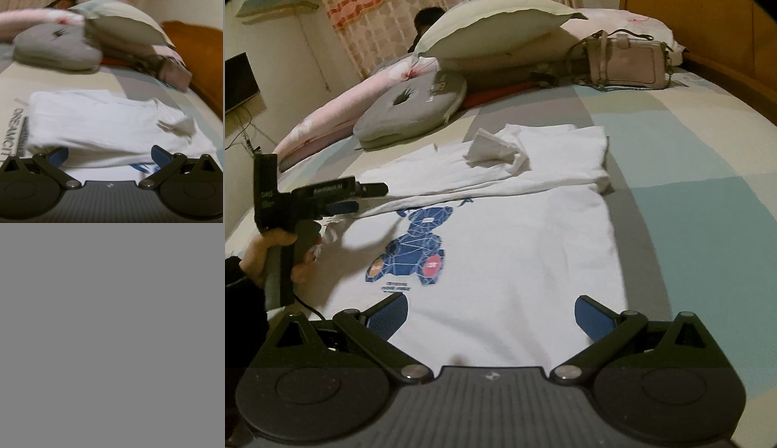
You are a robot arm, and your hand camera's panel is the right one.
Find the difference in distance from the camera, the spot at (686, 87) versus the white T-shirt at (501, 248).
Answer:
Around 245 millimeters
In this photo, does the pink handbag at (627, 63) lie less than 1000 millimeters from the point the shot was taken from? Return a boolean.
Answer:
True
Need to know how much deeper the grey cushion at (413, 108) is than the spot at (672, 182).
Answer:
Around 318 millimeters
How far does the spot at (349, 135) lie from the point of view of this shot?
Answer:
Around 912 millimeters
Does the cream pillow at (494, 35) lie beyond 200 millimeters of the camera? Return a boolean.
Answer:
True
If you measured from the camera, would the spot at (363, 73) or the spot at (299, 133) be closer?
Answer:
The spot at (299, 133)
